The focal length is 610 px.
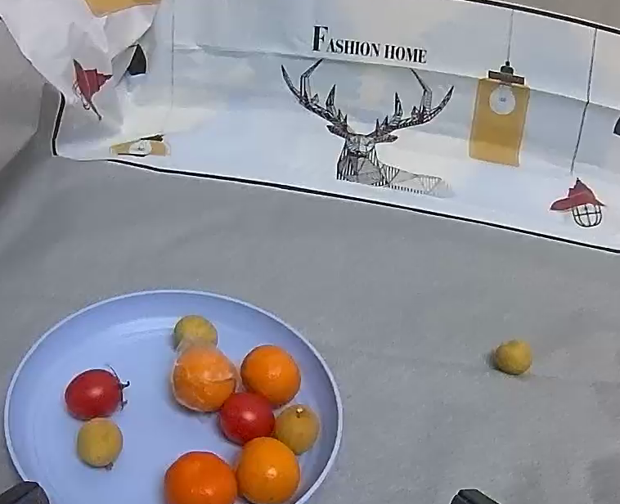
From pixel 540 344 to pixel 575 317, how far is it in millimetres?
57

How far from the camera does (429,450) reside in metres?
0.354

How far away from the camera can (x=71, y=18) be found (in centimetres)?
56.5

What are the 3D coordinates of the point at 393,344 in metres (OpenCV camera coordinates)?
(0.060, 0.064, 0.430)

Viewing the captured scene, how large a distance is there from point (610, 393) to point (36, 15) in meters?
0.601

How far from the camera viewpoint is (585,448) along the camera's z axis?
36.3 cm

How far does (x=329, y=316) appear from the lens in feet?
1.462

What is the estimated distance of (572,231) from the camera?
0.584m

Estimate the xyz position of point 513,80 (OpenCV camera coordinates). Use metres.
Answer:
(0.223, -0.193, 0.633)

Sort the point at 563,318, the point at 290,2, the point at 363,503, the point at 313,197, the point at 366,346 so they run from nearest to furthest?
1. the point at 363,503
2. the point at 366,346
3. the point at 563,318
4. the point at 313,197
5. the point at 290,2

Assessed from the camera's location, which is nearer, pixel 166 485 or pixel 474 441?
pixel 166 485

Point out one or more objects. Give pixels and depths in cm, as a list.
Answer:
- wrapped orange (204, 380): 33.6 cm

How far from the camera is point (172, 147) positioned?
2.063 ft

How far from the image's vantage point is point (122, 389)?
13.29 inches

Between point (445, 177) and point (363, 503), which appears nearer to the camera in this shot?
point (363, 503)

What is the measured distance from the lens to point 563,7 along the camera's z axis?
1.935ft

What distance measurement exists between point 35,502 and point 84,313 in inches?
11.10

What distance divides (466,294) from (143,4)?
18.02 inches
